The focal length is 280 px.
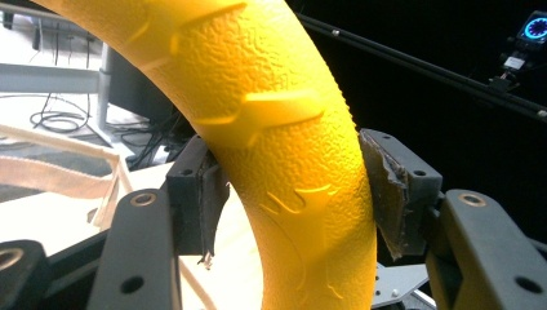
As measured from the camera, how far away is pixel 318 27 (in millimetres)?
1153

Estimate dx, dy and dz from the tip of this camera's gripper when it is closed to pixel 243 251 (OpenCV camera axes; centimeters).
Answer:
(-5.8, 14.6, 33.5)

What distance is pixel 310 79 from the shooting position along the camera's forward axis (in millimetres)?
76

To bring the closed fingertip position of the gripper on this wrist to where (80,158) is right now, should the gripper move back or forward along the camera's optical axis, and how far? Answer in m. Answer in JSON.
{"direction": "forward", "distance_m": 0.138}

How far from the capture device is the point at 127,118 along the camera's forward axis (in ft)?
6.82

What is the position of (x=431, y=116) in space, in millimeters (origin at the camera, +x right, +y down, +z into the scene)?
(571, -139, 1007)

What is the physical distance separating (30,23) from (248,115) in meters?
4.09

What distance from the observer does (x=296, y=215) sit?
3.21 inches

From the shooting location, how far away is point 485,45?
0.90 meters

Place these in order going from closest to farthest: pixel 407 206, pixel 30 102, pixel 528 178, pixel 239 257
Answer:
pixel 407 206 → pixel 239 257 → pixel 528 178 → pixel 30 102

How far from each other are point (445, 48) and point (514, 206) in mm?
579

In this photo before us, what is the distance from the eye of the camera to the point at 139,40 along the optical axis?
0.234 feet

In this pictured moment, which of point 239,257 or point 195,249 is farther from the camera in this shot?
point 239,257

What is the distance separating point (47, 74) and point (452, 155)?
192.8 cm

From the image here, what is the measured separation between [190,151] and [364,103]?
112.7 cm

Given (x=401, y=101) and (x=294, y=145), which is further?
(x=401, y=101)

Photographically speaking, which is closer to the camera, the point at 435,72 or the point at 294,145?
the point at 294,145

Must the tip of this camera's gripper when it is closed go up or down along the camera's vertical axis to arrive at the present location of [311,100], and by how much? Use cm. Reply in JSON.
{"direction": "up", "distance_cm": 2.2}

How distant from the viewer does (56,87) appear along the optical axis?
151.5 centimetres

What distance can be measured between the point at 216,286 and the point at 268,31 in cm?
37.6

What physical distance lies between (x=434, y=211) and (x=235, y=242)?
416mm

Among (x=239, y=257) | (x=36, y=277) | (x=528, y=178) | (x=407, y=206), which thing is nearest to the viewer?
(x=36, y=277)

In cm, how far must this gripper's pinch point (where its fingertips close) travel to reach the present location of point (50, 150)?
24.6

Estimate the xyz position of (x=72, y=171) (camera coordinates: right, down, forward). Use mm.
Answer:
(-181, 14, 250)

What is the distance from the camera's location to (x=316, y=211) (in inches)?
3.19

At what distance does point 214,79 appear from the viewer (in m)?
0.07

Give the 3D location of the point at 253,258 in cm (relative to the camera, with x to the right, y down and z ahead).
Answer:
(-3.2, 16.5, 44.4)
